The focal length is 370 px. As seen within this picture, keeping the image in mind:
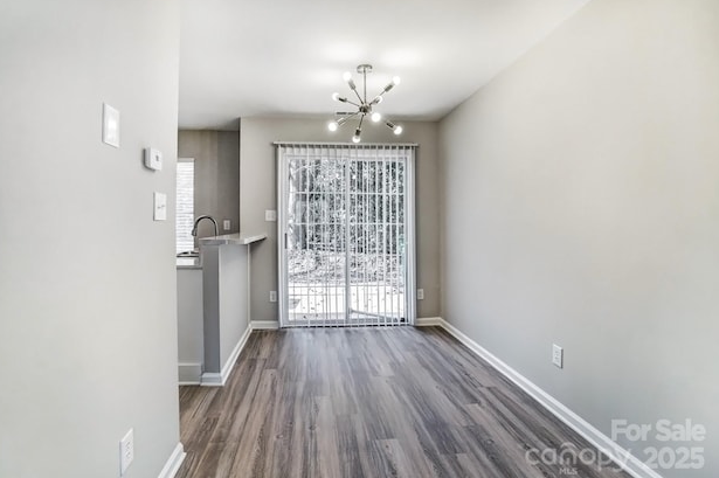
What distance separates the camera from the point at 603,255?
6.42ft

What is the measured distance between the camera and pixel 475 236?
3.56 meters

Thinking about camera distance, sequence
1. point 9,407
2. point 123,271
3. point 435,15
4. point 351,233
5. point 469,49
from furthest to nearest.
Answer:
point 351,233 > point 469,49 > point 435,15 > point 123,271 > point 9,407

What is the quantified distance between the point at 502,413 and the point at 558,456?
45 centimetres

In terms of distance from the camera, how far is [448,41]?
101 inches

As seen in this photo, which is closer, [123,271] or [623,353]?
[123,271]

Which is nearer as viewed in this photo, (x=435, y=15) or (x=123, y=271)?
(x=123, y=271)

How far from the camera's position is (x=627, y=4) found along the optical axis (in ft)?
5.93

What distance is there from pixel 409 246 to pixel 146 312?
10.8ft

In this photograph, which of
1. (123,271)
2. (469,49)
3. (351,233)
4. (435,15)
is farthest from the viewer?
(351,233)

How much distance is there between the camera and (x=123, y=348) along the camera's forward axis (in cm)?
128

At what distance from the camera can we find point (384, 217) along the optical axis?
4397 mm

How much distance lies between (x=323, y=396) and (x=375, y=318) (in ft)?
6.32

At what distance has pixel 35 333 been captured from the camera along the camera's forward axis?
2.83ft

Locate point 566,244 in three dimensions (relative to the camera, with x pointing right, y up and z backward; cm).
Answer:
(126, -4, -225)

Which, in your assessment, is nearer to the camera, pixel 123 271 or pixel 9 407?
pixel 9 407

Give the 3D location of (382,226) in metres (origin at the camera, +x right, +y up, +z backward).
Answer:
(0.28, 0.15, -4.39)

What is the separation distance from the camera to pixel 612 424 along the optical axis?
189 centimetres

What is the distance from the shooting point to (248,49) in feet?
8.62

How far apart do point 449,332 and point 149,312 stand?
3.31 m

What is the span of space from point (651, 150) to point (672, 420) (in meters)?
1.18

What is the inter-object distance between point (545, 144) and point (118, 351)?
2.59m

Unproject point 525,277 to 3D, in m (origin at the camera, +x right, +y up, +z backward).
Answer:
(1.21, -0.28, -2.71)
